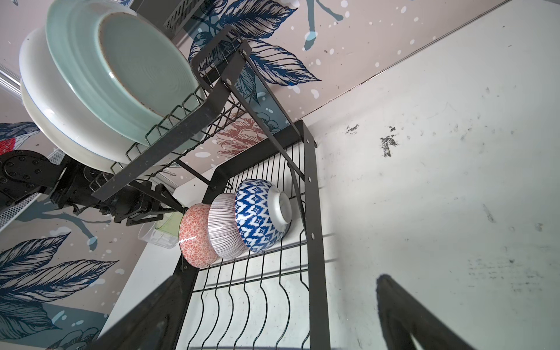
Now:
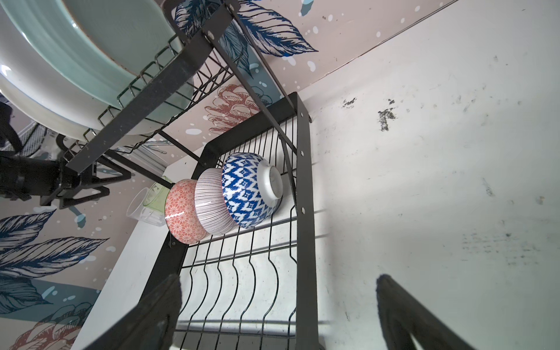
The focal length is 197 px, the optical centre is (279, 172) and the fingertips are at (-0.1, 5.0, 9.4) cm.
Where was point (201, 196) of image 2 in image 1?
[214, 221]
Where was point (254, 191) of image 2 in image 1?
[265, 217]
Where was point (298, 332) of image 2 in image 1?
out of view
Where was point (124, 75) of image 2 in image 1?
[152, 116]
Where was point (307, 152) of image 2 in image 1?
[314, 177]
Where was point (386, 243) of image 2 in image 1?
[394, 267]
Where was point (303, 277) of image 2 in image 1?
[314, 302]
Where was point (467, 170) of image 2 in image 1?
[468, 196]
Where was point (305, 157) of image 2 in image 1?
[312, 182]
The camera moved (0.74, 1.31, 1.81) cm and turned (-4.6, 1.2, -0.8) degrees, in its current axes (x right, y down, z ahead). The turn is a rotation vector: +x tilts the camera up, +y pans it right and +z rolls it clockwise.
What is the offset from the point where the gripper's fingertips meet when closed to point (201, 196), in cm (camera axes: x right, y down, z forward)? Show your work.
In image 1: (214, 221)
Lens distortion: small
With the camera's turn undone = (214, 221) rotated by (4.6, -1.2, 0.8) degrees = (210, 204)
Shift in x = 210 - 201 = 9 px, too small to triangulate
Estimated depth ≈ 30.1 cm
Right of the camera ≈ -11.9 cm
Down from the camera ≈ 3.5 cm
From the fingertips = (right, down, depth) - fingertips = (-11.9, 3.5, 30.1) - (-0.1, 5.0, 9.4) = (-11.8, -1.5, 20.7) cm
Between the fingers? no
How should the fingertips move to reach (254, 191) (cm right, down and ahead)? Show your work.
In image 1: (265, 217)
Lens distortion: small
With the camera's turn undone = (265, 217) rotated by (4.6, -1.2, 0.8) degrees = (261, 200)
Shift in y = 200 - 191 = 9 px, too small to triangulate
Estimated depth ≈ 26.9 cm
Right of the camera = (x - centre x) × depth / focal length = (254 - 279) × 26.9 / 197 = -3.4 cm
Down from the camera = (y - centre y) × depth / focal length = (191 - 172) × 26.9 / 197 = 2.6 cm
From the fingertips = (right, down, depth) - fingertips = (-3.4, 2.6, 26.9) - (-0.1, 5.0, 9.4) = (-3.3, -2.4, 17.5) cm
Between the fingers? no
